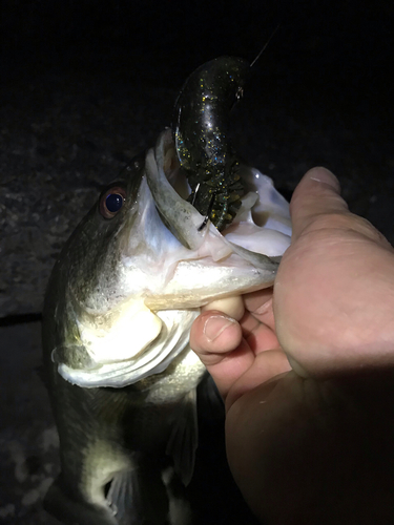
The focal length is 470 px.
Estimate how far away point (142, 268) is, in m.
0.206
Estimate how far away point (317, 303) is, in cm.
18.3
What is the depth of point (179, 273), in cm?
20.0
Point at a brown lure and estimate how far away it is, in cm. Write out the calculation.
Location: (211, 137)
Endpoints: (211, 61), (218, 229)
Size in the image = sqrt((218 - 211)**2 + (229 - 61)**2) = 168 px
True size ~ 7.0 cm
Depth = focal length * true size / size in the image = 470 * 7.0 / 168 = 19.6 cm
